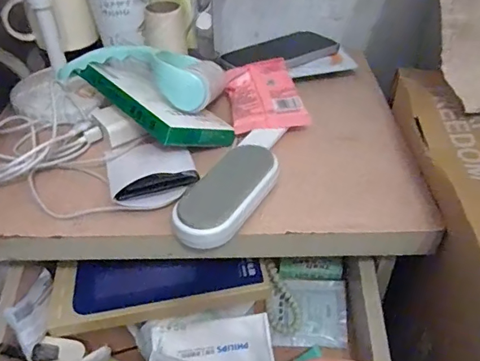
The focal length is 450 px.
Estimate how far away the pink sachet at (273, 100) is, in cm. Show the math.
Endpoints: (233, 127), (307, 109)
Real span: about 8.3 cm
Apparent span = sqrt((307 - 233)^2 + (127 - 109)^2) = 76 px
Depth = focal length * real span / apparent span = 450 * 8.3 / 76 = 49.1 cm
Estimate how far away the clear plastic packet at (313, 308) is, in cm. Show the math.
Endpoints: (274, 313), (347, 313)
Real span: about 7.9 cm
Apparent span = 347 - 274 = 73 px
Depth = focal length * real span / apparent span = 450 * 7.9 / 73 = 48.7 cm
